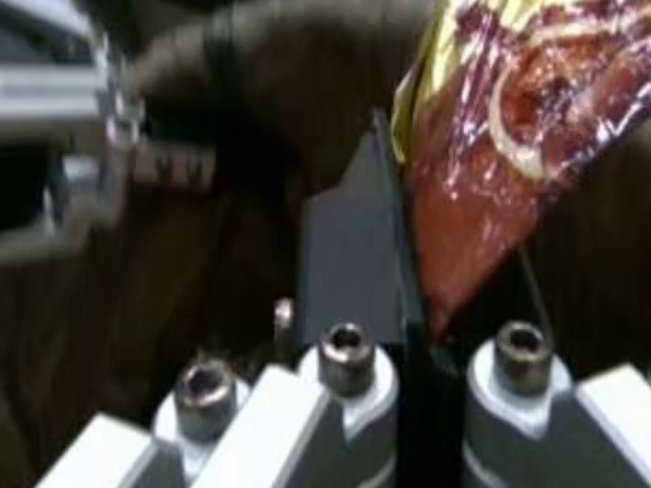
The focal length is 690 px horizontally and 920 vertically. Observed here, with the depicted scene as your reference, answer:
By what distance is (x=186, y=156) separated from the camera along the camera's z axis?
24.3 centimetres

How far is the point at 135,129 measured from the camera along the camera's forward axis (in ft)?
0.724

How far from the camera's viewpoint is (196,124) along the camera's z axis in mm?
248

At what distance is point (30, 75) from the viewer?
0.630ft

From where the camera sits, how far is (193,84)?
9.52 inches

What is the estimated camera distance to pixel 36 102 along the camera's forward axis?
189 mm
